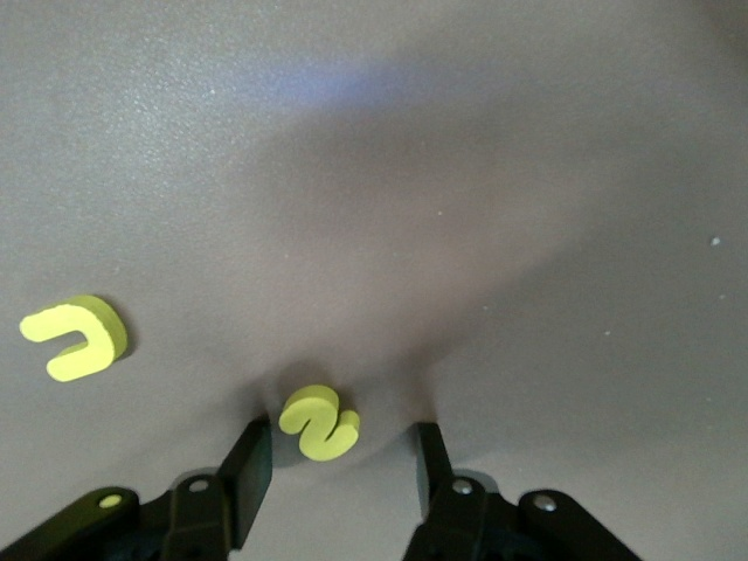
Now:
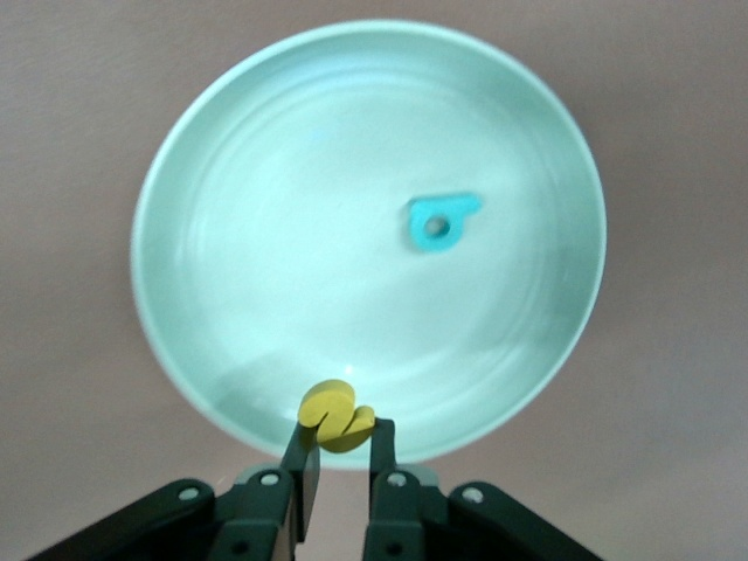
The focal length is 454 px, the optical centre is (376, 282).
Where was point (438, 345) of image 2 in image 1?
out of view
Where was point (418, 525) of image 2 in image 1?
on the gripper
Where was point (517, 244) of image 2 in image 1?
out of view
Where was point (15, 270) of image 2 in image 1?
out of view
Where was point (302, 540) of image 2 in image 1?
on the gripper
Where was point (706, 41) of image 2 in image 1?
out of view
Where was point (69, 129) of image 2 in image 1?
out of view
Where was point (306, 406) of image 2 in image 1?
moved
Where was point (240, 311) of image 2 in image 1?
out of view
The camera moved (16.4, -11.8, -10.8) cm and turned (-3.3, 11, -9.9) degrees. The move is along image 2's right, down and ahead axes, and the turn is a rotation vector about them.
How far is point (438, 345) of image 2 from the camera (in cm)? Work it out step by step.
In image 1: out of view, so can't triangulate
Estimated depth ≈ 23.2 cm
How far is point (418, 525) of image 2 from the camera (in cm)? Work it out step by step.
In image 1: it moves with the camera, so can't triangulate
Estimated depth ≈ 9.5 cm
